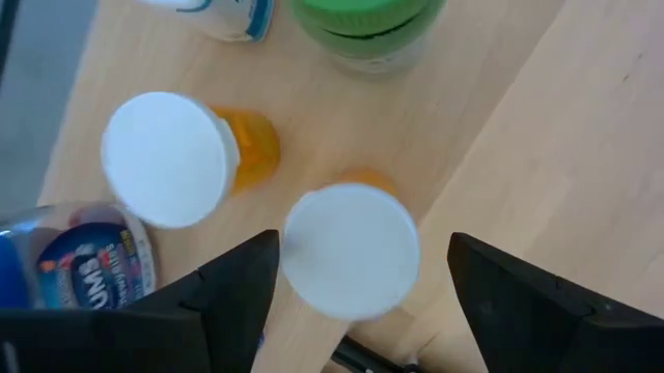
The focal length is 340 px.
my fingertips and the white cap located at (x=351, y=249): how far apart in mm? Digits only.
5
